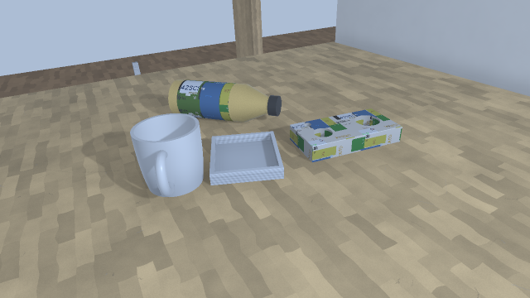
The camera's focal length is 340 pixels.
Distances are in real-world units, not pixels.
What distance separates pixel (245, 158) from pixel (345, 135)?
12.8 cm
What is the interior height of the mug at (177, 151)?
6.6 cm
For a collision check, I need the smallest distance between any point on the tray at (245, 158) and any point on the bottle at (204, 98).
4.1 cm
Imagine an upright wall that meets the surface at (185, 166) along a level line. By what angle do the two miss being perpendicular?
87°
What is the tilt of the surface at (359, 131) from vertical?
89°
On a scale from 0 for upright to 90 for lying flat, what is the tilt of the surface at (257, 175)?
0°
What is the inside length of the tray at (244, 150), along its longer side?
8.3 cm
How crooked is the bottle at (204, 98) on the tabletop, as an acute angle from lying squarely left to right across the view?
18°
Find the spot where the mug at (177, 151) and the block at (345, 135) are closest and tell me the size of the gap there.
12.6 cm
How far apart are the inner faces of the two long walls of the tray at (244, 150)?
7.3 cm
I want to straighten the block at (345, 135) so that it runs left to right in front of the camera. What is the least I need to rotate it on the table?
20°
